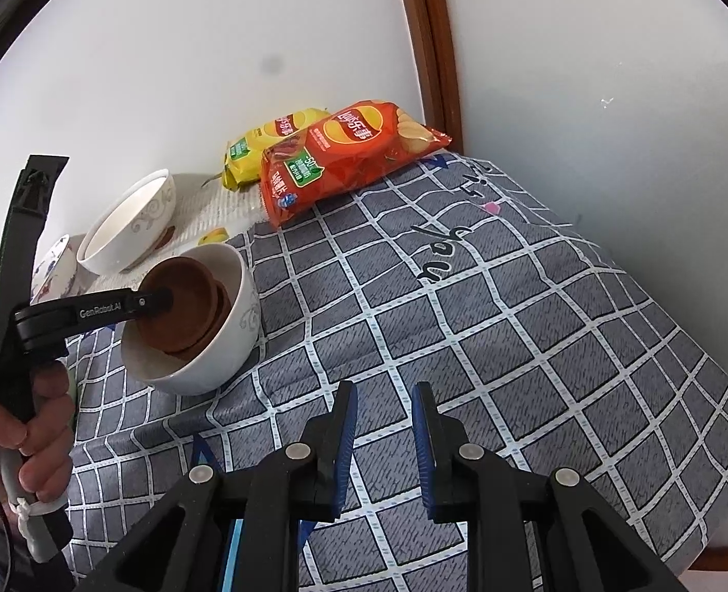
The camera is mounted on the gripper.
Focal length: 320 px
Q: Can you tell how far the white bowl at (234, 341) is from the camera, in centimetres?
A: 18.6cm.
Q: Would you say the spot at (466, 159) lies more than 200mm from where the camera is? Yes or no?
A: Yes.
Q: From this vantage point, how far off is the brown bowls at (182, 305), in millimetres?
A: 213mm.
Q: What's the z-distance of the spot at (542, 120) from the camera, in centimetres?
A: 31.1cm.
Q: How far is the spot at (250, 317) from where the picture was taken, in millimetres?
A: 201mm.
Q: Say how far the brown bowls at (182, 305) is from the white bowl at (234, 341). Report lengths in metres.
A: 0.066m.
